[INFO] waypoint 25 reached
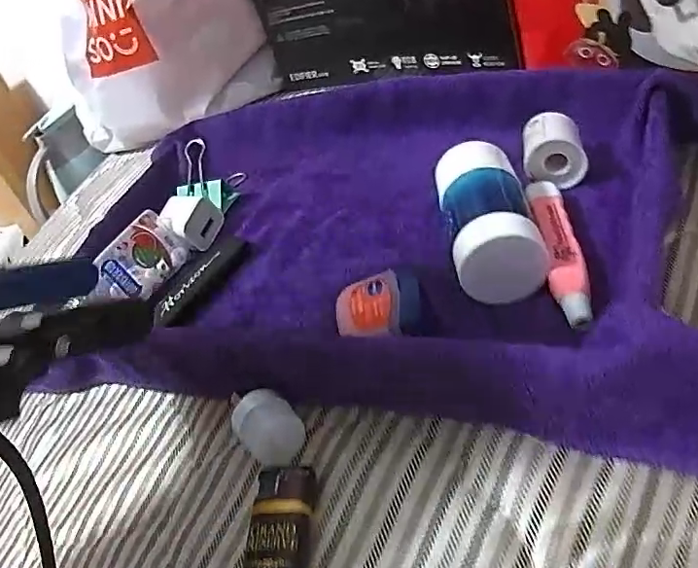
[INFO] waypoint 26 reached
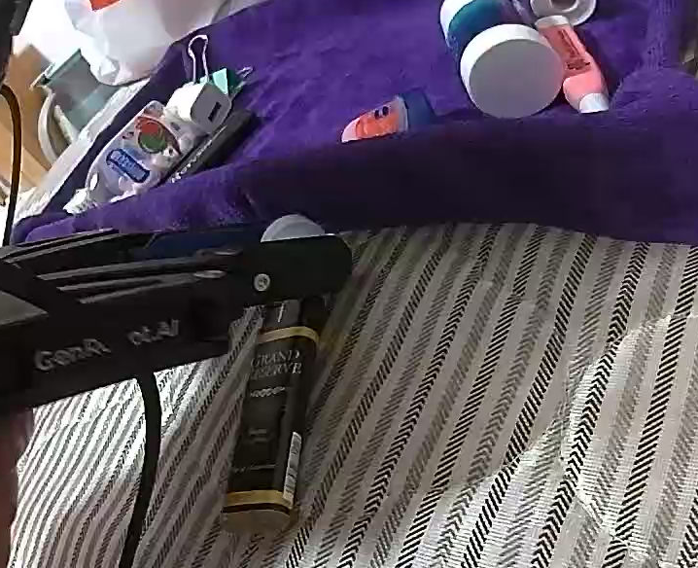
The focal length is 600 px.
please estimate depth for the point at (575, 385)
14 cm

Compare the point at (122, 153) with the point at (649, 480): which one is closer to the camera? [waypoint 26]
The point at (649, 480)

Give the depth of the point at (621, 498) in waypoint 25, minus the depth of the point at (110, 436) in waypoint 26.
-6 cm

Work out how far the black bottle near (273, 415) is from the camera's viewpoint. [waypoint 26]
17 cm

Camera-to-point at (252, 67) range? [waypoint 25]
50 cm

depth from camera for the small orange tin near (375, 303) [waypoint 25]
23 cm

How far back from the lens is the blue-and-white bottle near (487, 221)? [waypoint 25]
22 cm

